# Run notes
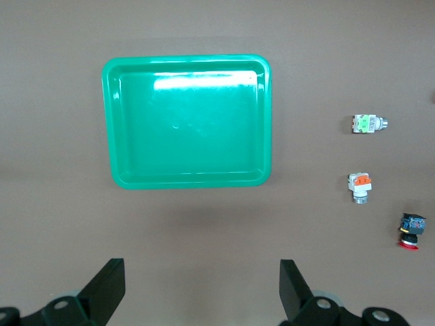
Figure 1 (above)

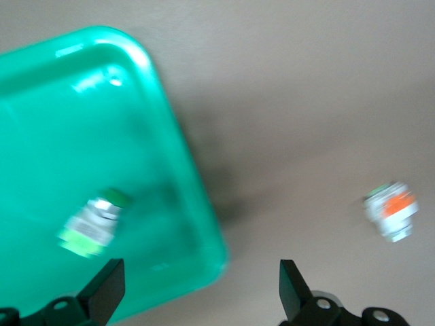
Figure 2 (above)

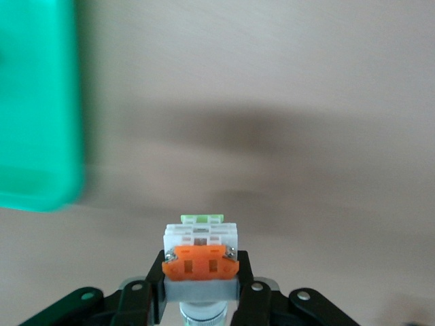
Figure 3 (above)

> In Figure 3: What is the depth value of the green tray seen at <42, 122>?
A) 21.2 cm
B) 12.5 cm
A)
